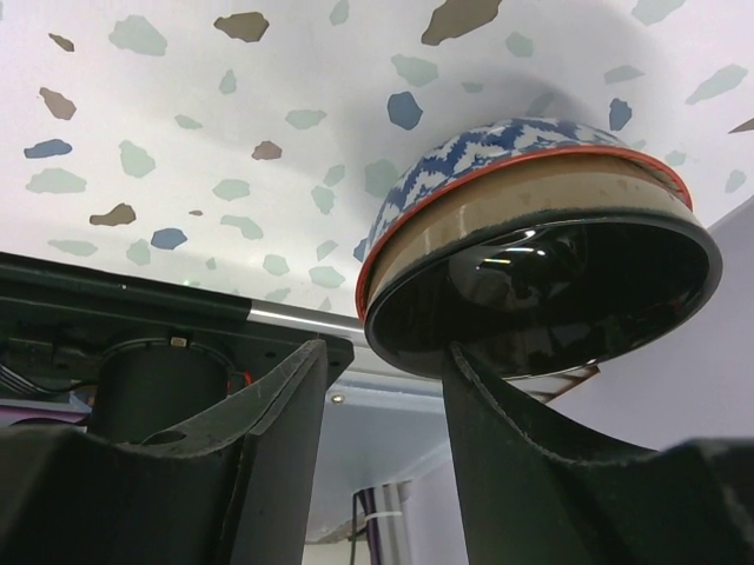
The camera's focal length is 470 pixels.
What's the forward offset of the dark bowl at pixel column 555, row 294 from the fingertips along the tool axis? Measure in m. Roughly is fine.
0.04

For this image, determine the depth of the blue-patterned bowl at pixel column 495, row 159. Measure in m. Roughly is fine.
0.12

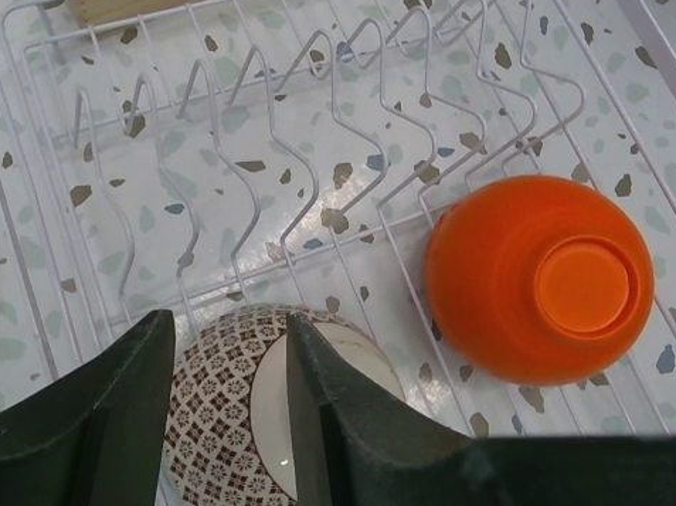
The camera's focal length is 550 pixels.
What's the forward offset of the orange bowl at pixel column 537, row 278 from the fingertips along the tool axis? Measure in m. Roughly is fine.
0.07

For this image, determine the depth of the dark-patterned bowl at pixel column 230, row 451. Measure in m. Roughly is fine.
0.21

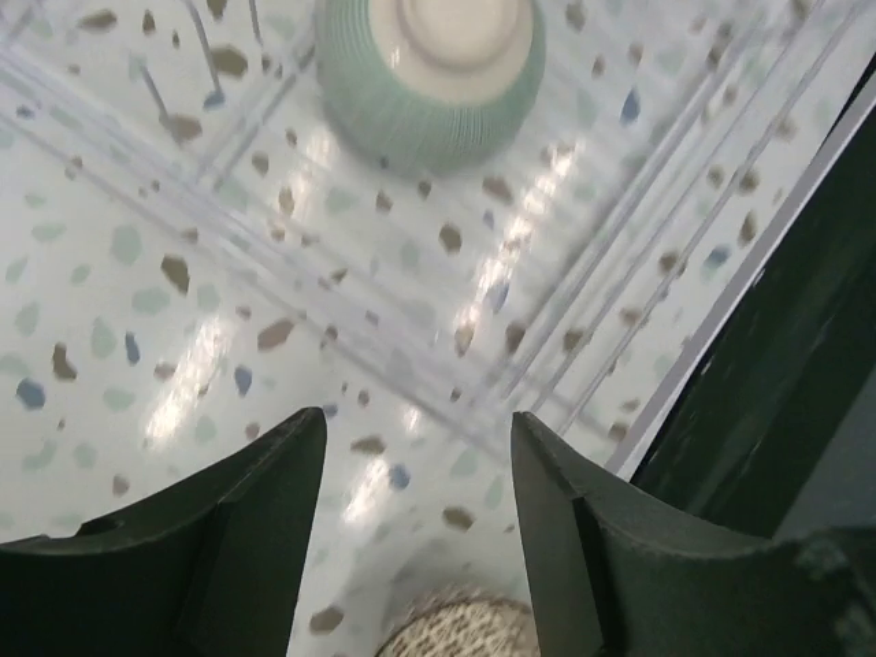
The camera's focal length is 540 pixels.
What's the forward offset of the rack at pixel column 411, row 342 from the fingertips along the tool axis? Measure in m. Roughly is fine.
0.12

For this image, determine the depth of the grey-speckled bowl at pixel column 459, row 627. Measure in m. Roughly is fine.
0.27

